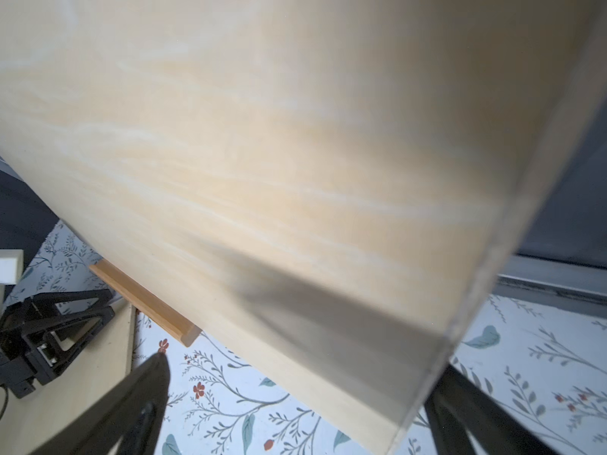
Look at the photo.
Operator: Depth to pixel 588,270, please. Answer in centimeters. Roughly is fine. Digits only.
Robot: 21
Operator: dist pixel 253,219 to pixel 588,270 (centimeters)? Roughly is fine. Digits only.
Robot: 29
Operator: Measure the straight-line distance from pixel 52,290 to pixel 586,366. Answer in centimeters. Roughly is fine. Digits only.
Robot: 67
